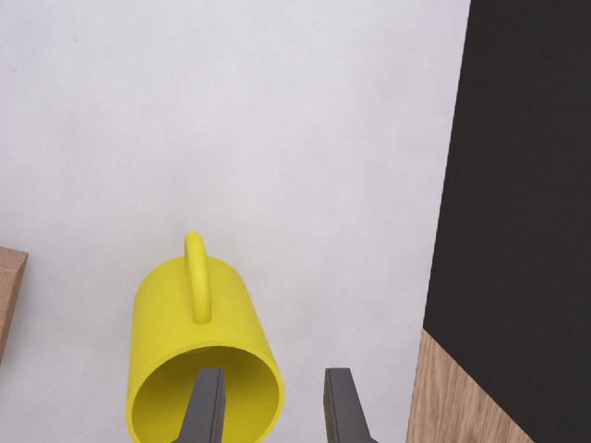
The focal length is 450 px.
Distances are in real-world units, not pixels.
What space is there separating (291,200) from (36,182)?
0.165 meters

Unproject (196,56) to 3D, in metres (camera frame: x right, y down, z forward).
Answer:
(-0.060, -0.100, 0.270)

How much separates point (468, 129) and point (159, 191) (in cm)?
40.6

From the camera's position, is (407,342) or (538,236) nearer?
(407,342)

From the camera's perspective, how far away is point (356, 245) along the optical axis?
35.1 centimetres

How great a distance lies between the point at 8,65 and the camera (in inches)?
9.58

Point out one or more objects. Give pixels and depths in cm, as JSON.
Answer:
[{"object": "mug", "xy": [183, 331], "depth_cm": 23.0}]

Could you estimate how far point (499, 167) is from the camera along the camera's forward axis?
0.509m

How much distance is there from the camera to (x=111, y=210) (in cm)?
28.7

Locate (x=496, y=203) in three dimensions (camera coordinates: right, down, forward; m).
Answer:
(0.226, -0.020, 0.517)

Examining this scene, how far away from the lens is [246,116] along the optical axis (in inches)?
11.48

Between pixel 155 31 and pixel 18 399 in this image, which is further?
pixel 18 399

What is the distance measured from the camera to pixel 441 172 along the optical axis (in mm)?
350

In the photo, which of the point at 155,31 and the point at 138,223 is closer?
the point at 155,31

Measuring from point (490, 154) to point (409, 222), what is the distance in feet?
0.729

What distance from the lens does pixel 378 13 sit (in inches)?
11.56

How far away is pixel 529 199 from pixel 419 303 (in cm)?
18.1

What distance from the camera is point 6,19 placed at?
0.236 metres
